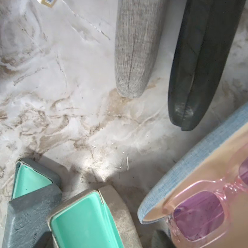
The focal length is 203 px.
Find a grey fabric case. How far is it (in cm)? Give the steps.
Position in the image: (142, 26)
Endpoints: (116, 18), (163, 24)
Apparent span = sqrt((163 - 116)**2 + (24 - 18)**2) = 47 px
Actual span ~ 3.4 cm
Depth = focal length * actual span / apparent span = 203 * 3.4 / 47 = 14.7 cm
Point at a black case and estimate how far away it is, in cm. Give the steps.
Position in the image: (204, 41)
Endpoints: (180, 28), (232, 42)
Apparent span = sqrt((232 - 180)**2 + (42 - 28)**2) = 54 px
Actual span ~ 3.5 cm
Depth = focal length * actual span / apparent span = 203 * 3.5 / 54 = 13.2 cm
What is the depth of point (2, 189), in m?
0.326
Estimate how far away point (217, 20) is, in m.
0.127
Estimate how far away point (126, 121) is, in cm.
22.4
